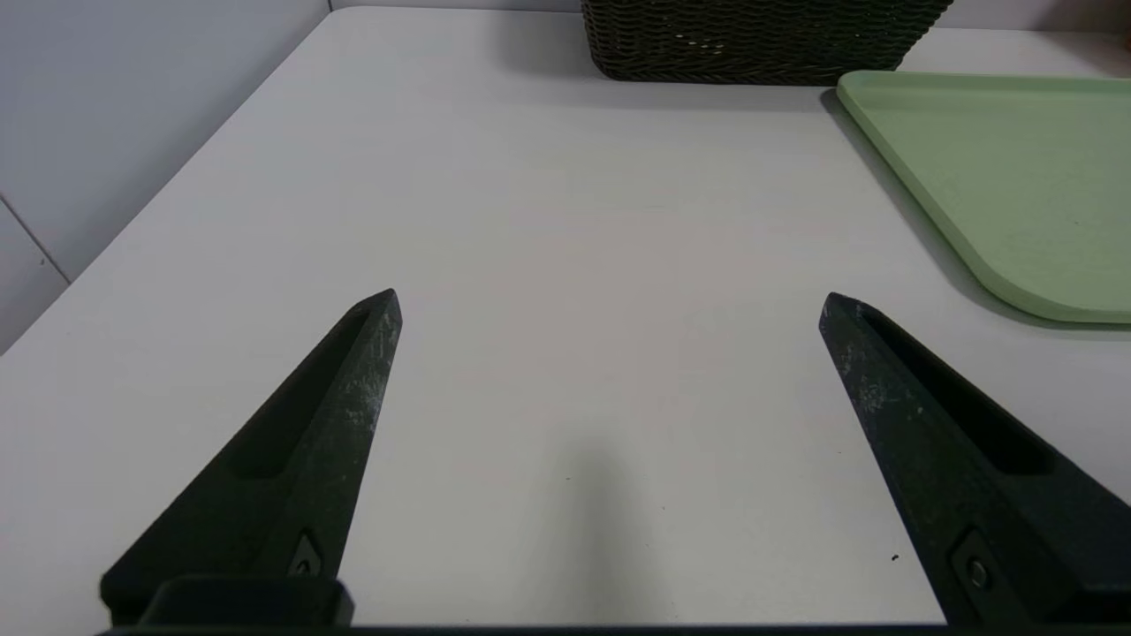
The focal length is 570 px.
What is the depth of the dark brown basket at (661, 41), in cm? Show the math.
Physical size ≈ 23.9 cm
Opposite edges: (588, 42), (914, 42)
Size in the image = 914 - 588 = 326 px
Depth = focal length × physical size / size in the image = 570 × 23.9 / 326 = 41.8 cm
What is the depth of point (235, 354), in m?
0.228
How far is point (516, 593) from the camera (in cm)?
16.6
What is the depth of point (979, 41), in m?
0.538
